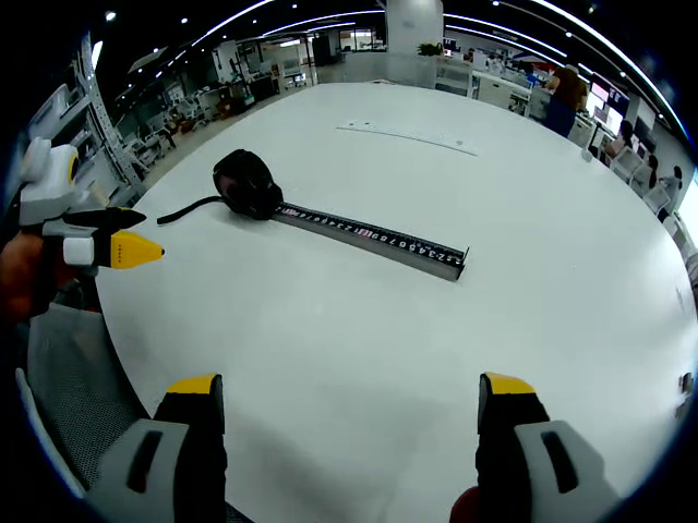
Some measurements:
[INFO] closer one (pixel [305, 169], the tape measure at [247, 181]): The tape measure at [247, 181].
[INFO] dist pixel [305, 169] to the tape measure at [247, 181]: 13 cm.
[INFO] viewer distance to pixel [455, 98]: 61 cm.
